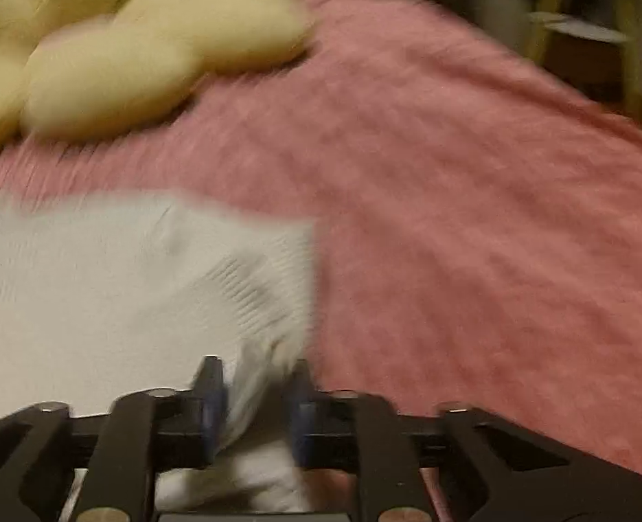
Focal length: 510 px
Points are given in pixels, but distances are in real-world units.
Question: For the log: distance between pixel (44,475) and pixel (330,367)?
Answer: 12.9 centimeters

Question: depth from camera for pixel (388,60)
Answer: 45.3 centimeters

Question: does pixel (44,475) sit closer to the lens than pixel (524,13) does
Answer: Yes

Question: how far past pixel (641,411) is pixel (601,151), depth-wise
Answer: 15.4 centimeters

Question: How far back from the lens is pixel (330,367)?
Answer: 18.7 centimeters

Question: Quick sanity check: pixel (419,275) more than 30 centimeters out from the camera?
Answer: No

